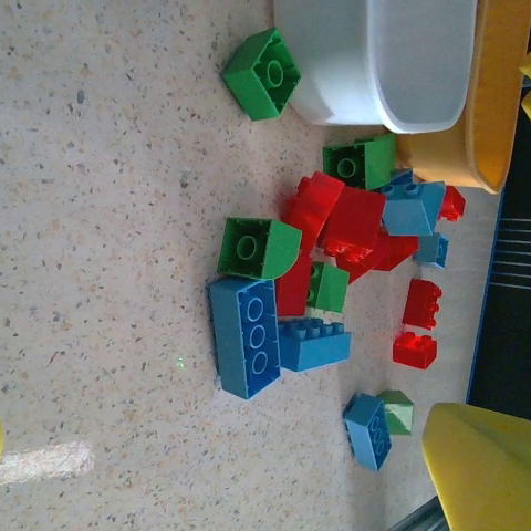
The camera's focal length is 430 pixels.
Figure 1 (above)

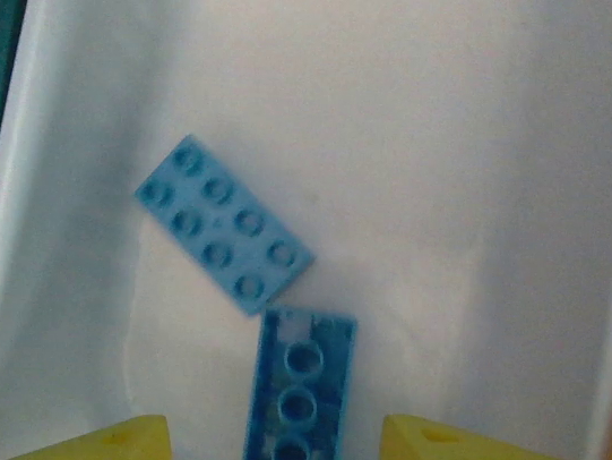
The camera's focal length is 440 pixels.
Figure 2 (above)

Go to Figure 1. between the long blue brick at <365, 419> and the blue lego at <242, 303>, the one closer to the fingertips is the blue lego.
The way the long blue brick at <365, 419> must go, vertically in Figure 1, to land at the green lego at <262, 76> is up.
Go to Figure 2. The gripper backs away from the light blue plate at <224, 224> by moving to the right.
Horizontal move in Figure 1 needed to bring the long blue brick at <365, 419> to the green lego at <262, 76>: left.
